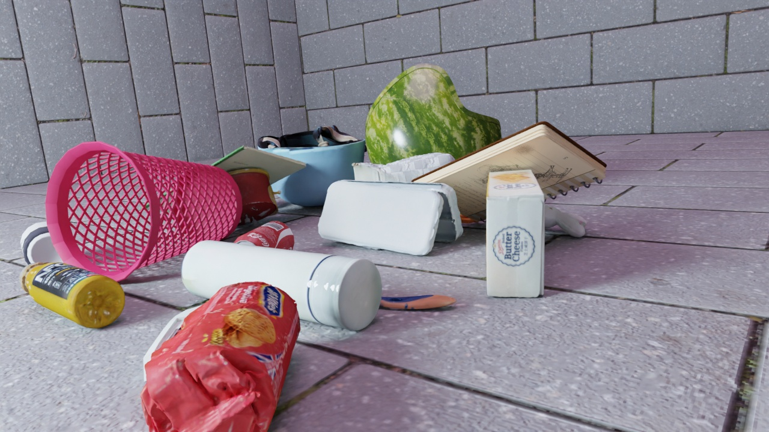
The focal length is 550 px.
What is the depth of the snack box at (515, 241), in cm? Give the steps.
Edge pixels: (515, 170), (515, 297)
Physical span ≈ 14.6 cm
Apparent span = 297 - 170 = 127 px
Depth = focal length · physical span / apparent span = 550 · 14.6 / 127 = 63.2 cm
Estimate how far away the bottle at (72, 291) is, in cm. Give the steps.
Edge pixels: (21, 275), (123, 309)
Physical span ≈ 11.9 cm
Apparent span = √((123 - 21)² + (309 - 275)²) = 108 px
Depth = focal length · physical span / apparent span = 550 · 11.9 / 108 = 60.6 cm
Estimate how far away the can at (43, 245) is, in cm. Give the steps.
Edge pixels: (34, 223), (50, 262)
Physical span ≈ 6.4 cm
Apparent span = √((50 - 34)² + (262 - 223)²) = 42 px
Depth = focal length · physical span / apparent span = 550 · 6.4 / 42 = 83.8 cm
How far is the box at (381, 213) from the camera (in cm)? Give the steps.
Edge pixels: (319, 218), (462, 223)
Physical span ≈ 20.4 cm
Apparent span = √((462 - 319)² + (223 - 218)²) = 143 px
Depth = focal length · physical span / apparent span = 550 · 20.4 / 143 = 78.5 cm
